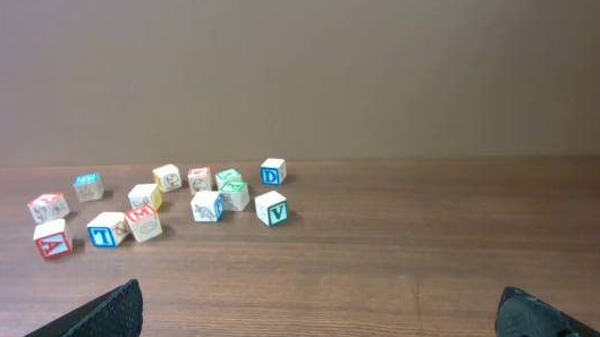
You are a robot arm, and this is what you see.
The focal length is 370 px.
> Which side of the red-and-white block at <52, 236> needs a block so the blue-edged cube at <273, 174> can't slide sideways into it, right or left, from the camera's view?
[a] left
[b] right
b
> If this picture were rotated 180 degrees, would the red-and-white block at <52, 236> end up to the left or right of the blue-edged cube at <273, 174>?
[a] right
[b] left
a
> Treating the image as a 2D array with row 0 at the bottom, is the red-and-white block at <52, 236> in a lower-numbered row than the blue-edged cube at <273, 174>?
[a] yes
[b] no
a
> If the pale whitish block at <49, 208> is struck on the side facing toward the green-faced cube at <271, 203>, which way does it get knocked from the camera's view, right or left?
[a] right
[b] left
b
> Splitting the image with a vertical line between the green-faced cube at <271, 203> and the pale whitish block at <49, 208>, is the green-faced cube at <271, 203> in the right or left part?
[a] left
[b] right
b
